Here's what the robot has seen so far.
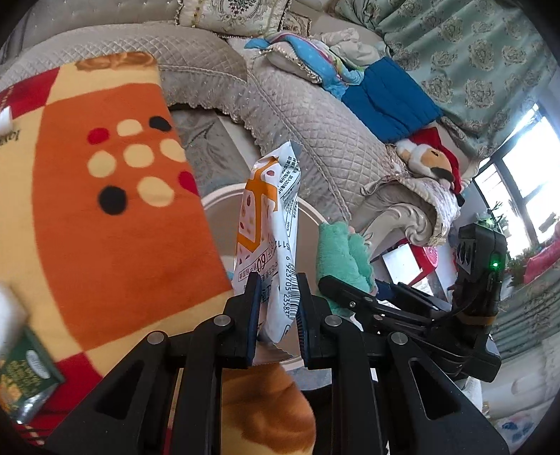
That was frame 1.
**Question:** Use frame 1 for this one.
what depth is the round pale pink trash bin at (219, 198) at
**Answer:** 0.291 m

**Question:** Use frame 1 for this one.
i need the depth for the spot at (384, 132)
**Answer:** 0.824 m

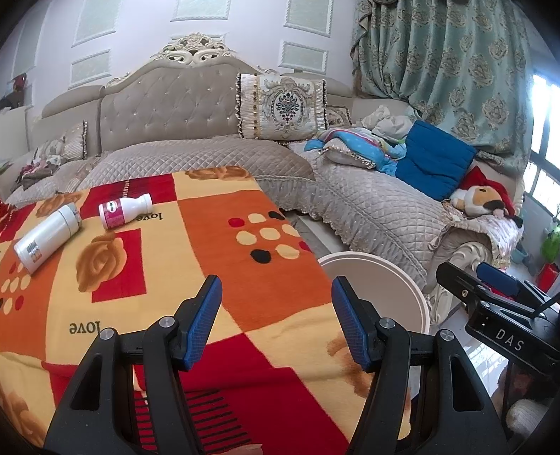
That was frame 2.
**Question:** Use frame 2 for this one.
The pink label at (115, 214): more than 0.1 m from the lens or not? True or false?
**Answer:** true

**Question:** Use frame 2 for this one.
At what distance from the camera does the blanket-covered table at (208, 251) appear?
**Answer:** 0.311 m

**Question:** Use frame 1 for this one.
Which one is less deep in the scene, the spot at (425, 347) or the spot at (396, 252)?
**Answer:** the spot at (425, 347)

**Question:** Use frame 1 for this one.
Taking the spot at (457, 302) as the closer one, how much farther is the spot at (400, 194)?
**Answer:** 0.431 m

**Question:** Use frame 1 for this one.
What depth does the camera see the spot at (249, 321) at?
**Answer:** 0.078 m

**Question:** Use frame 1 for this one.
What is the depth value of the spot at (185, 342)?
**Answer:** 0.066 m

